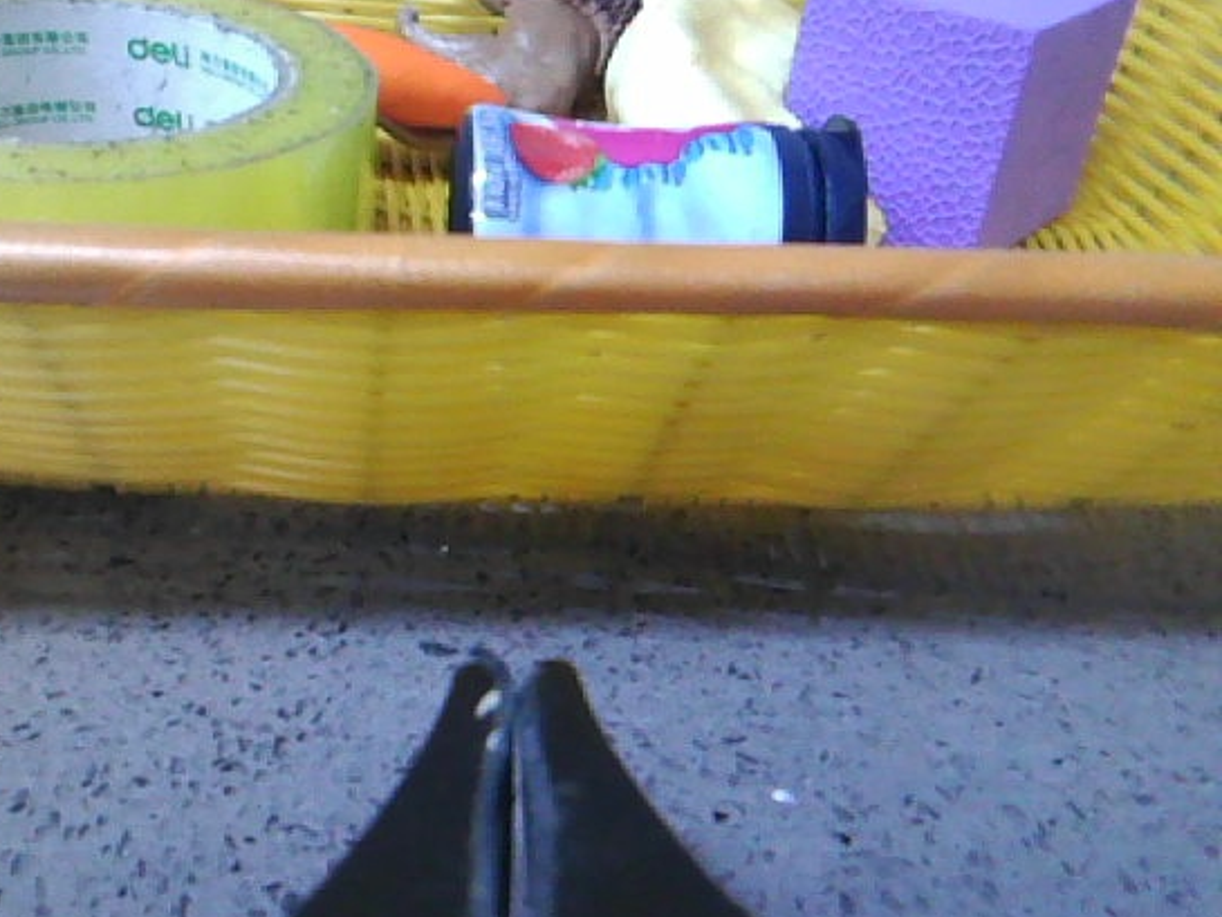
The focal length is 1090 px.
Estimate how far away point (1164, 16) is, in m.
0.303
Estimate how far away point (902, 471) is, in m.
0.181
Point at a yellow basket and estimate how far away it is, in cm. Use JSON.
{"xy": [402, 362], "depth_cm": 15.1}
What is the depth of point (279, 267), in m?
0.136
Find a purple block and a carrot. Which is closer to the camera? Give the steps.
Purple block: at (969, 61), depth ≈ 25.3 cm
Carrot: at (427, 93), depth ≈ 28.3 cm
Compare the depths: 25.3 < 28.3
Closer: purple block
